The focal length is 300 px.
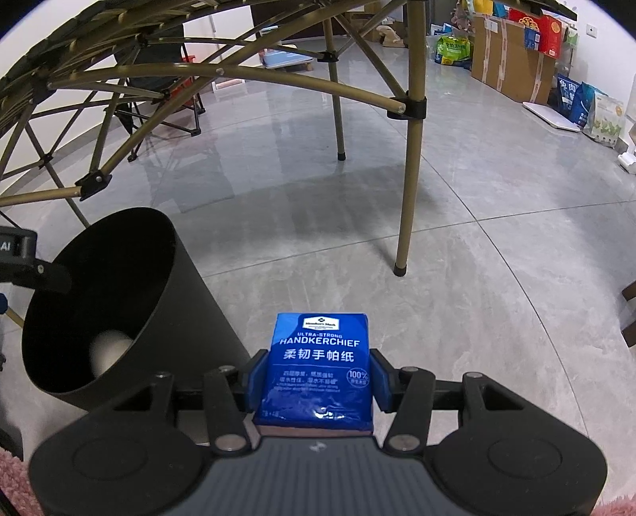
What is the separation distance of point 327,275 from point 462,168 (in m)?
0.543

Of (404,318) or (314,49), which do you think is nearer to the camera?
(404,318)

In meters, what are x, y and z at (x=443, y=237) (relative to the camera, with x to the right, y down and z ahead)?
(0.259, -0.104, 0.575)

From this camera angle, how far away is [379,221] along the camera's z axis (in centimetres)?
61.4

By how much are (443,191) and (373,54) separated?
0.425 metres

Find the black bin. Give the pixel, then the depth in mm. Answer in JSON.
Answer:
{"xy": [167, 302], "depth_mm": 199}

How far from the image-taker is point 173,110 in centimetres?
24.2

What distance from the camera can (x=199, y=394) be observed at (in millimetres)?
88

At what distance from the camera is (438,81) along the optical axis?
130.5cm

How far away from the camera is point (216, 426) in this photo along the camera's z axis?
0.062 meters

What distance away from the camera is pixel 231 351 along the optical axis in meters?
0.341

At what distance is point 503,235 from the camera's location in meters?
0.566

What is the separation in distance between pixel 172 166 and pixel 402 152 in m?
0.766

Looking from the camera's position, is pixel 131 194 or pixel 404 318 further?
pixel 131 194

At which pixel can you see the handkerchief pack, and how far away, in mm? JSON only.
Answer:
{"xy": [320, 359], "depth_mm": 129}

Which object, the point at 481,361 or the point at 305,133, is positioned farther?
the point at 305,133

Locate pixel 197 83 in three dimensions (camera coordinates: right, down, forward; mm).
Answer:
(-123, -204, 225)

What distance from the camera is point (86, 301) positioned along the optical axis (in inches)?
11.74

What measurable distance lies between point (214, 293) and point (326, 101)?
1017mm
